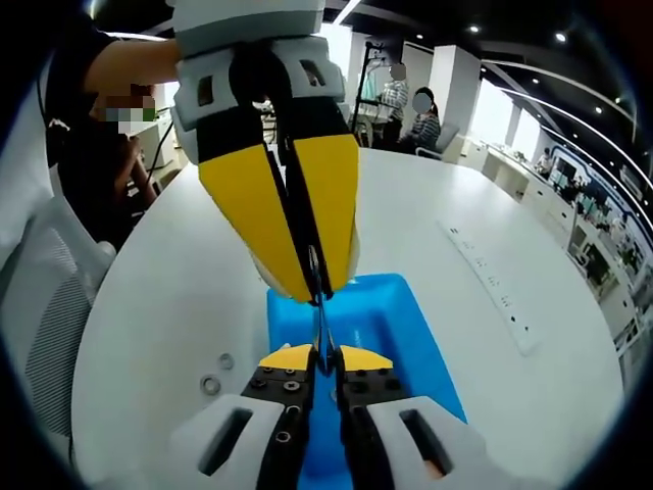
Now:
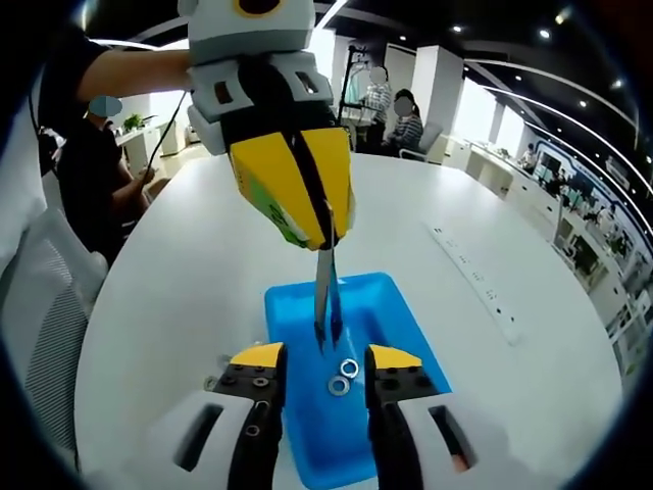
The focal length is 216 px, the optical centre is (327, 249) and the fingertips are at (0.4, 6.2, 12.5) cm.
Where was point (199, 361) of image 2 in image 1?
[198, 360]
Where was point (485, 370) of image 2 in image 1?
[495, 380]
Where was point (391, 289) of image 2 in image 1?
[404, 291]
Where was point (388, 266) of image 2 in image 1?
[402, 267]
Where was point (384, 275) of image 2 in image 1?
[397, 276]
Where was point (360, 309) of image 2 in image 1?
[371, 312]
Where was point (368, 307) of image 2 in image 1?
[380, 310]
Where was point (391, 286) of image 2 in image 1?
[404, 288]
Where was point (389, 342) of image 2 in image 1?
[399, 348]
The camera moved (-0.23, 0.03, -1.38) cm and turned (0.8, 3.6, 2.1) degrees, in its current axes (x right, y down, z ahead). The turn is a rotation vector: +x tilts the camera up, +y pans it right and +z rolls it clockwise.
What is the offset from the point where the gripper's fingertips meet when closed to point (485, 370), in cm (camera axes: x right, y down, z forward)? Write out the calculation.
Same point in image 1: (495, 380)
Lens distortion: too large to triangulate
Depth ≈ 17.3 cm
Right of the camera ≈ 18.5 cm
Down from the camera ≈ 14.2 cm
Offset = (right, down, depth) - fingertips = (18.5, 14.2, 17.3) - (0.4, 6.2, 12.5) = (18.1, 8.0, 4.8) cm
Between the fingers? no
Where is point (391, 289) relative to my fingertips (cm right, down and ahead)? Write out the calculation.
Same point in image 1: (404, 291)
Lens distortion: small
Without the rotation = (404, 291) rotated by (-0.8, -3.6, -2.1) degrees = (391, 291)
Shift in y = 291 - 289 = 2 px, too small to triangulate
Depth ≈ 19.8 cm
Right of the camera ≈ 6.1 cm
Down from the camera ≈ 3.8 cm
Offset = (right, down, depth) - fingertips = (6.1, 3.8, 19.8) - (0.4, 6.2, 12.5) = (5.7, -2.4, 7.3) cm
Between the fingers? no
